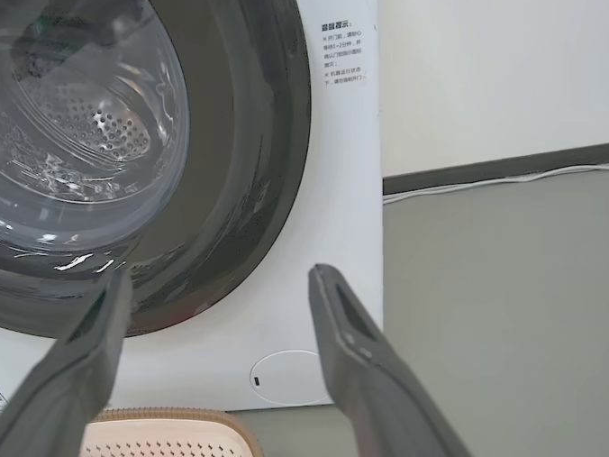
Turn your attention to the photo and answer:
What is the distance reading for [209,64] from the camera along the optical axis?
302mm

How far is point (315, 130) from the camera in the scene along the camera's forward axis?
371 millimetres

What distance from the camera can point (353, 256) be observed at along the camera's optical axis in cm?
45.7

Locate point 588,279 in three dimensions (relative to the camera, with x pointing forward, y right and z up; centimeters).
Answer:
(79.1, 44.2, -8.0)

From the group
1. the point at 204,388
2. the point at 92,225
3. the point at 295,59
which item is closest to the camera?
the point at 295,59

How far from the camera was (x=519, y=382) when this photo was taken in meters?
0.658

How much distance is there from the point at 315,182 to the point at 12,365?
0.472m

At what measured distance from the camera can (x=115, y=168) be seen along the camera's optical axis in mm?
411

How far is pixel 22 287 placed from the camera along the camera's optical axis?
0.421m

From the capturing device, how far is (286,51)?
0.297m

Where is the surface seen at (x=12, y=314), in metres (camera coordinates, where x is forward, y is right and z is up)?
(0.430, -0.314, -0.096)

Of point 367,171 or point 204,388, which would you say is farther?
point 204,388

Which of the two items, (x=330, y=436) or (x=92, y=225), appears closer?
(x=92, y=225)

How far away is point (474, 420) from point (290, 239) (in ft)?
1.210

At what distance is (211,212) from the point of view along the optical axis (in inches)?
14.75

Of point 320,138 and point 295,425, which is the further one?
point 295,425

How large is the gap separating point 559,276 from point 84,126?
0.760 meters

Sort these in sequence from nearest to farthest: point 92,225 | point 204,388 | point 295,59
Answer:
point 295,59, point 92,225, point 204,388

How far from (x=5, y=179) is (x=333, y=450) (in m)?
0.510

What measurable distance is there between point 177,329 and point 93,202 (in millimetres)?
180

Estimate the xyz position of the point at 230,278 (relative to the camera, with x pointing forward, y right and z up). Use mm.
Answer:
(411, -69, -48)

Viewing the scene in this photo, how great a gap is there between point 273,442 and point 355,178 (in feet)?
1.264

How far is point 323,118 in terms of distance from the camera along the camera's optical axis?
1.201ft
